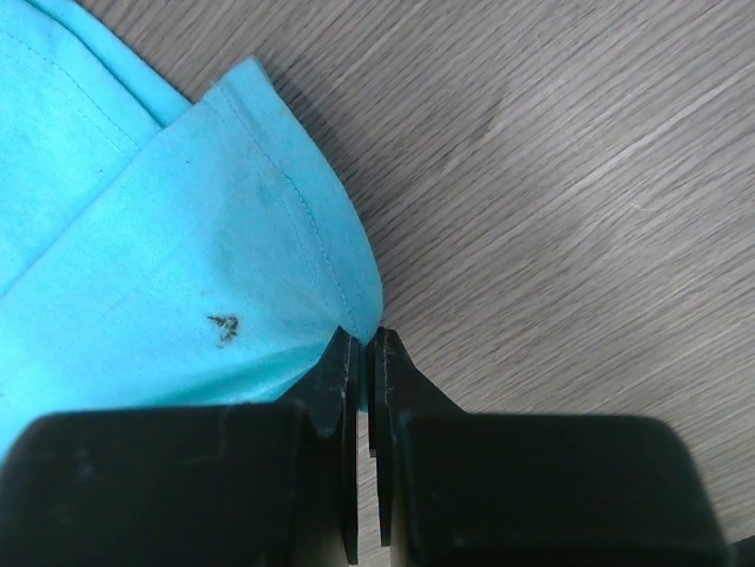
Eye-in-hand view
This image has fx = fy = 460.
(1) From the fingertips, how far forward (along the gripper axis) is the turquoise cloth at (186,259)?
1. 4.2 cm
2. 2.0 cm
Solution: 2
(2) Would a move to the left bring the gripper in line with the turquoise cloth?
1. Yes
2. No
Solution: 1
